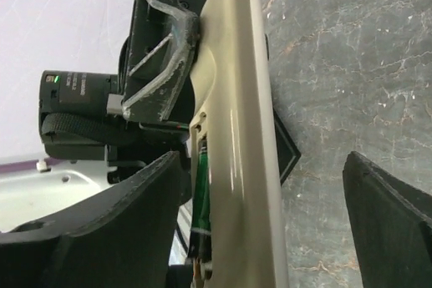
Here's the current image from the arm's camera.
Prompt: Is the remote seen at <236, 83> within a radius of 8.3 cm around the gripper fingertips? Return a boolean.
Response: True

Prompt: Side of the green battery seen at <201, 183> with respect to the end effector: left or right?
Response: Left.

